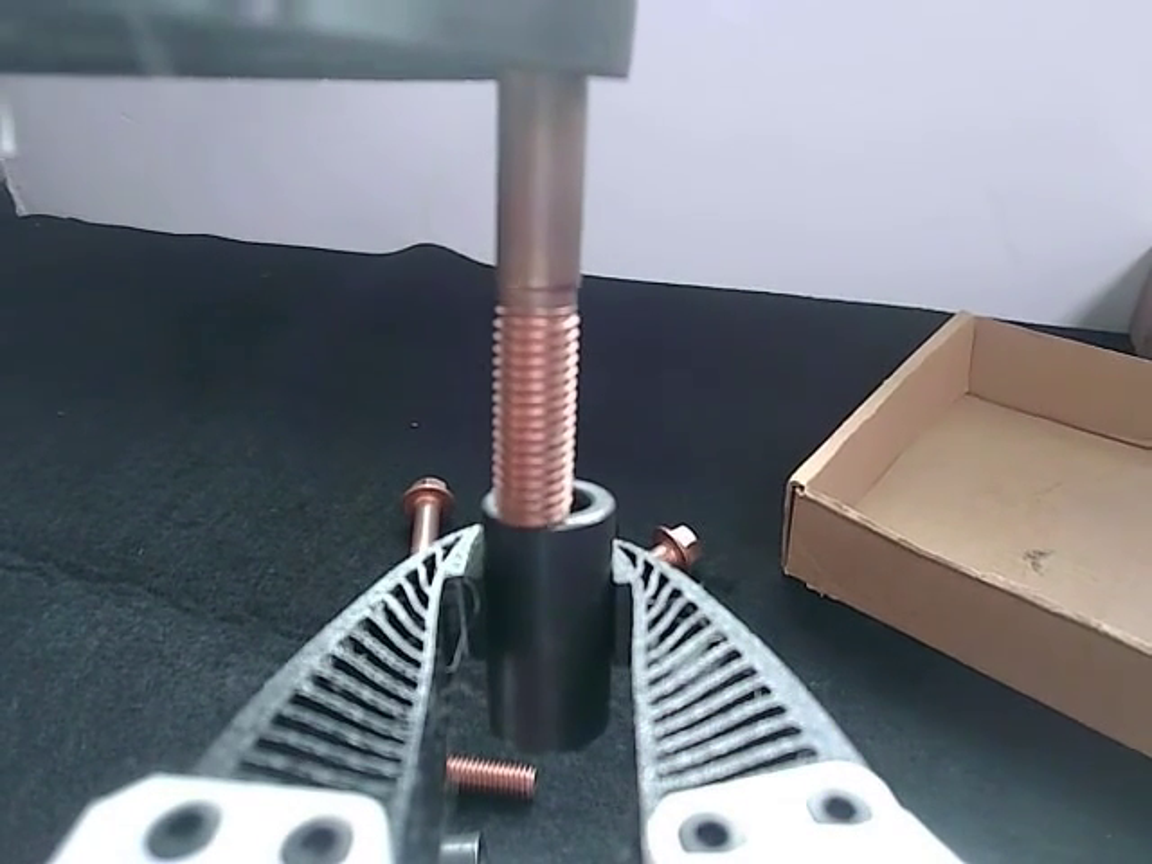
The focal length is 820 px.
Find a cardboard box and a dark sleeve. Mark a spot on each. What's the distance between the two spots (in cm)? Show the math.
Cardboard box: pixel (1008, 522), depth ≈ 29.5 cm
Dark sleeve: pixel (549, 630), depth ≈ 11.7 cm
Difference in the image plane ≈ 16.1 cm
Depth difference = 29.5 - 11.7 = 17.8 cm
Total distance = sqrt(difference in the image plane^2 + depth difference^2) = sqrt(16.1^2 + 17.8^2) = 24.0 cm
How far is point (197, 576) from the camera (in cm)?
31.3
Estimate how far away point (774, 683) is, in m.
0.094
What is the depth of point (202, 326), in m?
0.496
